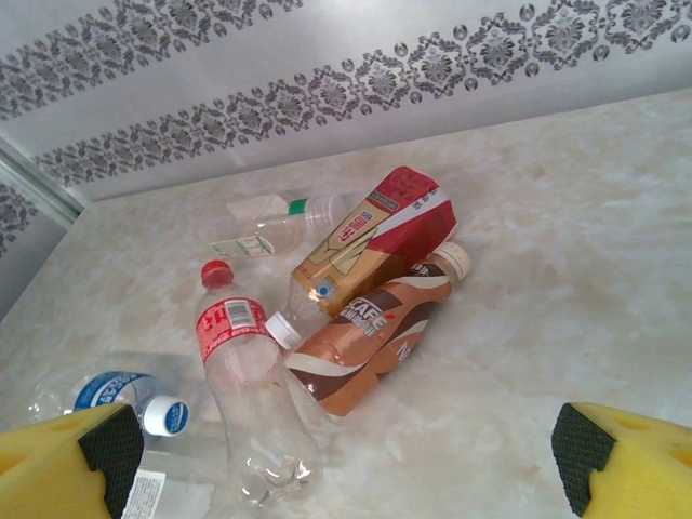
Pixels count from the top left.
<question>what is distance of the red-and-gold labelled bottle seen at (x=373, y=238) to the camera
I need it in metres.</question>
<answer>0.336 metres</answer>
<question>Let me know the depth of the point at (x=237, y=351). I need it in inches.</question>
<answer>12.9 inches</answer>
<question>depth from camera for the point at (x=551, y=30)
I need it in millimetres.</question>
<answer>386 millimetres</answer>
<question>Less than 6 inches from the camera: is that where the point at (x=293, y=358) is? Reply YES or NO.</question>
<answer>NO</answer>
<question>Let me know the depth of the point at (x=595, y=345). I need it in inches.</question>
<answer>11.1 inches</answer>
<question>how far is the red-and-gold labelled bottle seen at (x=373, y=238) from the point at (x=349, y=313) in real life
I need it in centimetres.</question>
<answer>6.6 centimetres</answer>
